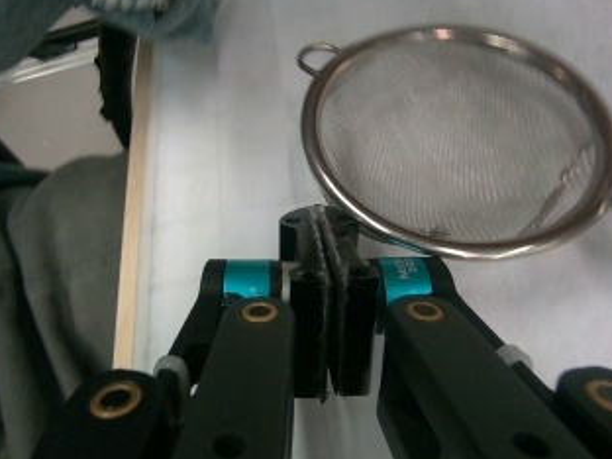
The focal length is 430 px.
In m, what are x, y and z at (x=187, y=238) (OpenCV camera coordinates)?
(-0.037, 0.003, 0.130)

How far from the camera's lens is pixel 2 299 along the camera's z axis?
208mm

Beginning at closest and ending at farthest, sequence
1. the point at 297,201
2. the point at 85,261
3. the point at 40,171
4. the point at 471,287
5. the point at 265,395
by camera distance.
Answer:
the point at 265,395 < the point at 471,287 < the point at 297,201 < the point at 85,261 < the point at 40,171

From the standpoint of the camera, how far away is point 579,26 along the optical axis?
0.14m

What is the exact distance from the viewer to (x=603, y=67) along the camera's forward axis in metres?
0.13

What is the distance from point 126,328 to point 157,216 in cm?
3.7

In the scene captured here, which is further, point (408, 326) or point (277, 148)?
point (277, 148)

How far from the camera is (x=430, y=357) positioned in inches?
2.37

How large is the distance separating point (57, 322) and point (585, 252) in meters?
0.23

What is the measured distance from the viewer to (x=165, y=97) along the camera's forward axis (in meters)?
0.16

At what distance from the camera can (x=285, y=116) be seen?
0.473 feet

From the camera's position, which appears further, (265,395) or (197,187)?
(197,187)

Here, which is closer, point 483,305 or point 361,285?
point 361,285

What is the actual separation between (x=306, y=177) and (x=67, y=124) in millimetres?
1177

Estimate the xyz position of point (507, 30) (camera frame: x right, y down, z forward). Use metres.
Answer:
(0.065, -0.065, 0.143)

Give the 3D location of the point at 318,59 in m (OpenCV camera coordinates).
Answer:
(0.004, -0.061, 0.153)

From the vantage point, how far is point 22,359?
0.20 metres

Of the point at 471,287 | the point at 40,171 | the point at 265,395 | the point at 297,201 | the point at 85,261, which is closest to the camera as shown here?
the point at 265,395

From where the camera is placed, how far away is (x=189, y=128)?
150 mm

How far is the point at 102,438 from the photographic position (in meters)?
0.05

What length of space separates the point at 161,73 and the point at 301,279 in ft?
0.42

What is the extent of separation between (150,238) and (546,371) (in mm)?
112

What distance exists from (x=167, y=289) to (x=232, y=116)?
0.06m
